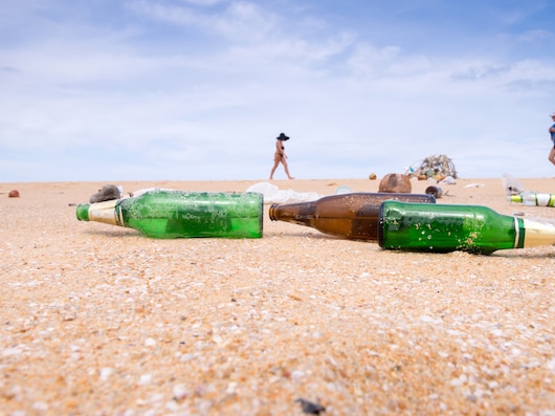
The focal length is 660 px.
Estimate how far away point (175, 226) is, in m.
0.901
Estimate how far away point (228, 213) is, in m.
0.907
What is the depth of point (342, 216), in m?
0.937
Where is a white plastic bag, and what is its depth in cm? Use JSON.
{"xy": [281, 194], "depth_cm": 147.6}
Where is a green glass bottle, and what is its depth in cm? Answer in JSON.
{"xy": [462, 228], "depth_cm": 82.2}
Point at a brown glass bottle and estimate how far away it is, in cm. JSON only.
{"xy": [343, 212], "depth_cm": 93.7}
